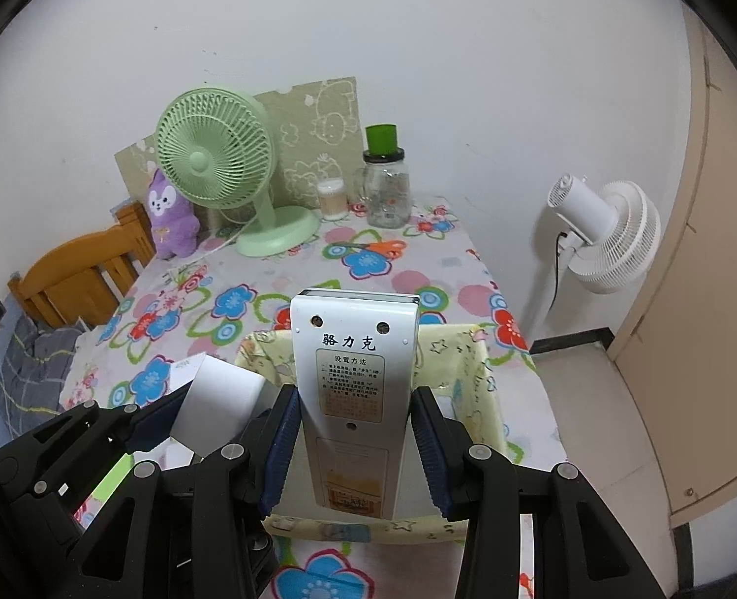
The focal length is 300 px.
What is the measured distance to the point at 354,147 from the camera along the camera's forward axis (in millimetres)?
582

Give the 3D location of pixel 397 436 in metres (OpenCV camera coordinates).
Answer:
(0.012, 0.053, 0.109)

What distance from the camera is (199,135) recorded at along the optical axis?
1.098 feet

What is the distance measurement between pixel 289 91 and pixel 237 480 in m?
0.639

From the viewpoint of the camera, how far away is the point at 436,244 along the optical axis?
0.497 m

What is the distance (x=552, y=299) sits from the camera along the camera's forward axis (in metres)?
0.698

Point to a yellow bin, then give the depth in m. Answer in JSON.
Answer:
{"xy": [477, 369], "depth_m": 0.210}

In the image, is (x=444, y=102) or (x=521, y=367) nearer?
(x=521, y=367)

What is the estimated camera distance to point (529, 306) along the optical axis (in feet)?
3.015

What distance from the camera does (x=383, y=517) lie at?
126 millimetres

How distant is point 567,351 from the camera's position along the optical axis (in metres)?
1.122

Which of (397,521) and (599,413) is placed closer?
(397,521)

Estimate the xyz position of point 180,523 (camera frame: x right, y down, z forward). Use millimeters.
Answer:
(-54, 64, 57)

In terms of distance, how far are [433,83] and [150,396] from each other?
729 mm

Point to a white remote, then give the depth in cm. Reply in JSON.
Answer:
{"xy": [354, 374], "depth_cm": 10.4}

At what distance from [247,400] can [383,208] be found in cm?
45.9

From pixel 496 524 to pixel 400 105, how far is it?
25.66 inches

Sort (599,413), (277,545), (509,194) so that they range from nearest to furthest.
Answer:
1. (277,545)
2. (509,194)
3. (599,413)

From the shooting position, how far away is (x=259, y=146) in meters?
0.370
